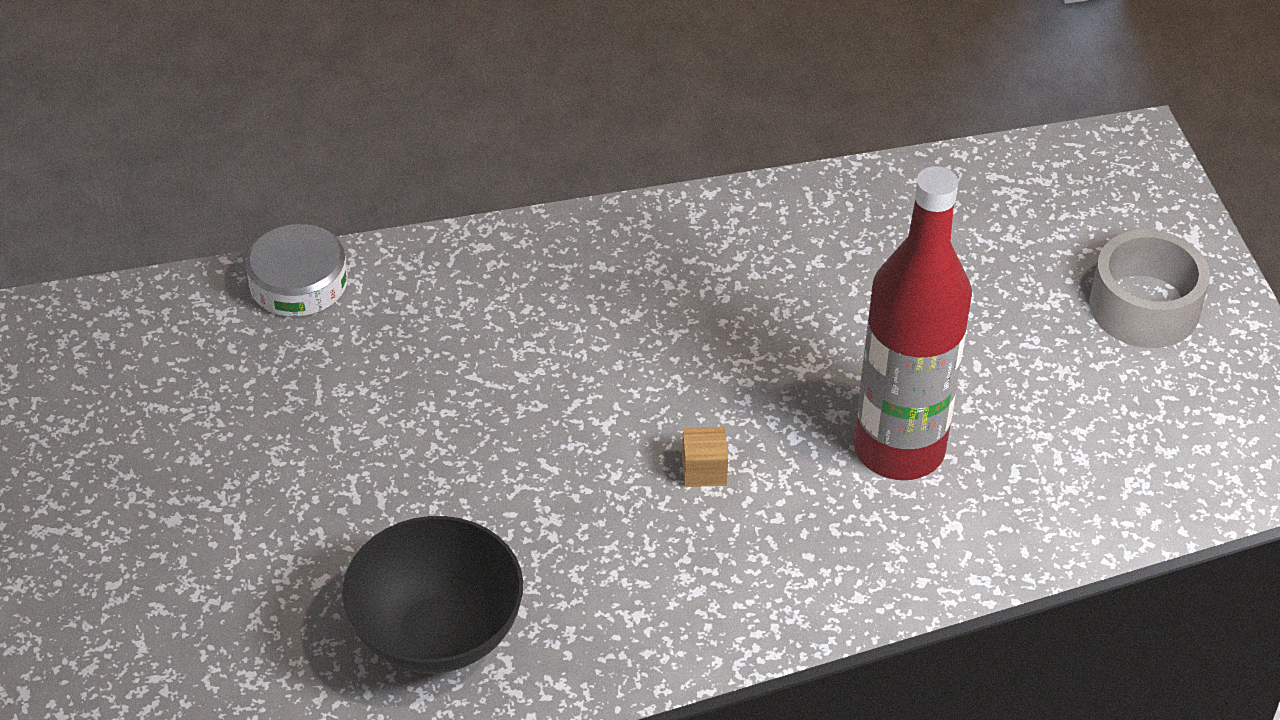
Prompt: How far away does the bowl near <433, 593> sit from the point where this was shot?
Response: around 184cm

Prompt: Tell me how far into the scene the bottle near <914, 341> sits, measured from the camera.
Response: around 180cm

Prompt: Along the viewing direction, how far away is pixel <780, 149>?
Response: around 329cm

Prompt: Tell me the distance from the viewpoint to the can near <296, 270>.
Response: around 203cm

